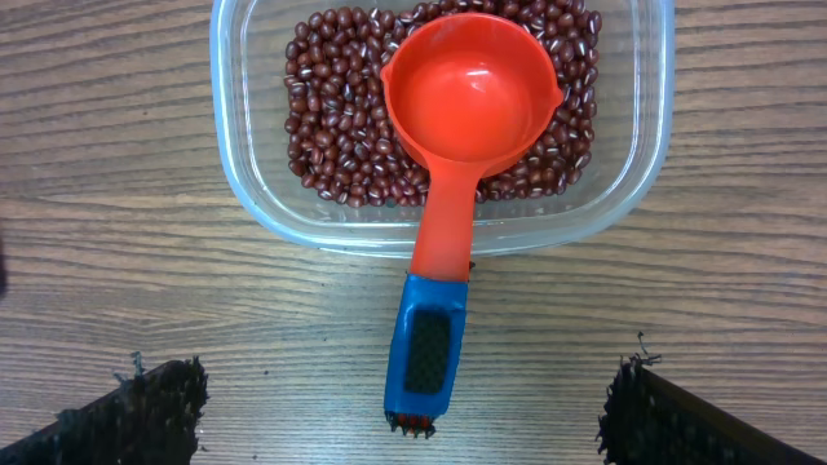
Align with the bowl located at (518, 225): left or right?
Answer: Going by the photo, right.
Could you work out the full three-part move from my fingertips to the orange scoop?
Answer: 25mm right, 51mm up and 112mm forward to reach the orange scoop.
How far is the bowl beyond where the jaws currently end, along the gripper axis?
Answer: Estimated 67mm.
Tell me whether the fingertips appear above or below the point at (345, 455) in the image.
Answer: The fingertips appear above the point at (345, 455) in the image.
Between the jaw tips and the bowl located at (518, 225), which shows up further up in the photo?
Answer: In the photo, the bowl located at (518, 225) appears further up.
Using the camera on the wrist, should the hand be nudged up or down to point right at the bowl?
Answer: Move up in the image.
